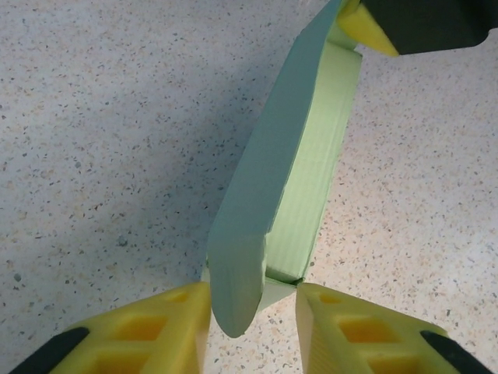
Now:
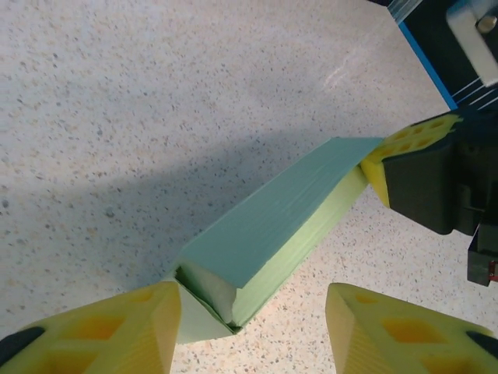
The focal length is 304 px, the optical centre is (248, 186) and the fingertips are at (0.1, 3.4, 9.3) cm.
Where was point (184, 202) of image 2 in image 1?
[192, 197]
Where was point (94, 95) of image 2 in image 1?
[56, 129]
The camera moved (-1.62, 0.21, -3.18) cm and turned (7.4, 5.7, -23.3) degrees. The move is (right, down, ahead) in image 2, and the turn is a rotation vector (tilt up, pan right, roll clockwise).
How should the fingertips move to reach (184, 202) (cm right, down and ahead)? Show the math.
In image 1: (192, 197)
Lens distortion: small
Corrected for the turn = (192, 197) rotated by (-7.4, -5.7, 23.3) degrees = (152, 206)
Parallax in x = 152 − 184 = -32 px
Pixels from centre = 152 − 248 = -96 px
Depth = (focal length × move right − pixels from centre × move ahead) ÷ parallax = (304 × (-1.62) − (-96) × (-3.18)) ÷ (-32) = (-492.48 − 305.28) ÷ (-32) = -797.76 ÷ (-32) = 24.9 cm
Right of the camera = (x − centre x) × depth ÷ focal length = (184 − 248) × 24.9 ÷ 304 = -5.2 cm
Down from the camera = (y − centre y) × depth ÷ focal length = (202 − 186) × 24.9 ÷ 304 = 1.3 cm
Offset = (right, down, depth) − fingertips = (-5.2, 1.3, 24.9) − (0.1, 3.4, 9.3) = (-5.3, -2.1, 15.6) cm
Would the fingertips close on that exact spot? no
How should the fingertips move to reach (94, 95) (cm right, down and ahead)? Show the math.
In image 1: (56, 129)
Lens distortion: small
Corrected for the turn = (56, 129) rotated by (-7.4, -5.7, 23.3) degrees = (52, 86)
Parallax in x = 52 − 94 = -42 px
Pixels from centre = 52 − 248 = -196 px
Depth = (focal length × move right − pixels from centre × move ahead) ÷ parallax = (304 × (-1.62) − (-196) × (-3.18)) ÷ (-42) = (-492.48 − 623.28) ÷ (-42) = -1115.76 ÷ (-42) = 26.6 cm
Right of the camera ≈ -13.6 cm
Down from the camera ≈ -8.1 cm
Offset = (right, down, depth) − fingertips = (-13.6, -8.1, 26.6) − (0.1, 3.4, 9.3) = (-13.7, -11.5, 17.3) cm
Would the fingertips close on that exact spot? no
